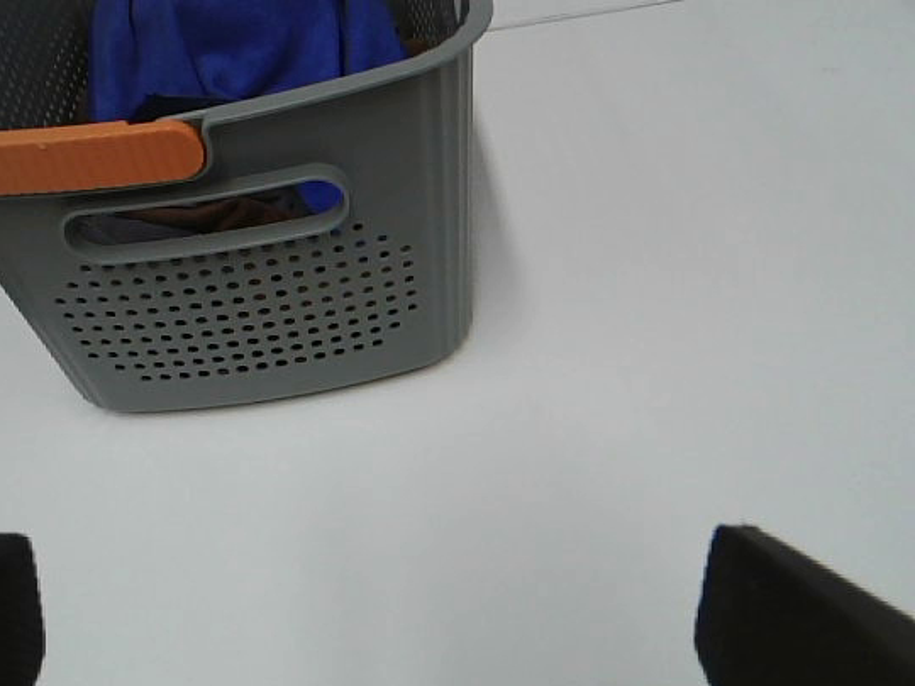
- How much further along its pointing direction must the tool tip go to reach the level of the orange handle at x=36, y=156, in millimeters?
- 222mm.
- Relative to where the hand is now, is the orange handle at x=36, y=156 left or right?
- Left.
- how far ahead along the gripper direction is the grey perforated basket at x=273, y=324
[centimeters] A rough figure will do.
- 29cm.
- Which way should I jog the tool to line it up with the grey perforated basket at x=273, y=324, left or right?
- Left.
